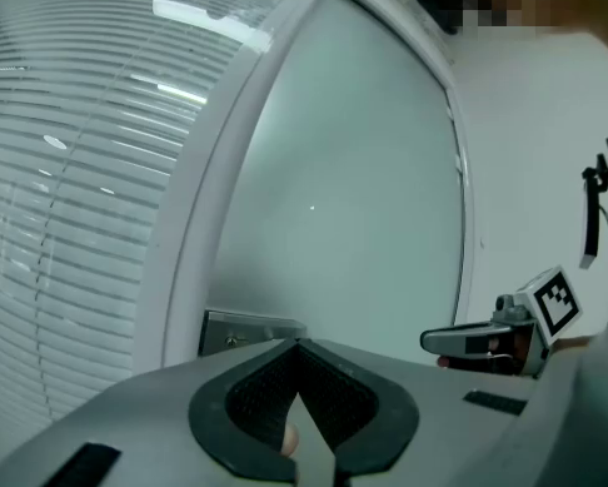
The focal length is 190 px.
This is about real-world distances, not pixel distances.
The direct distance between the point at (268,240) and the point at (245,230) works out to 3.6 centimetres.
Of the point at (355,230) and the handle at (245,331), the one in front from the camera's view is the handle at (245,331).
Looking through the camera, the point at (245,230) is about 25.7 centimetres away.
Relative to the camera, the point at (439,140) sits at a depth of 61.7 centimetres.
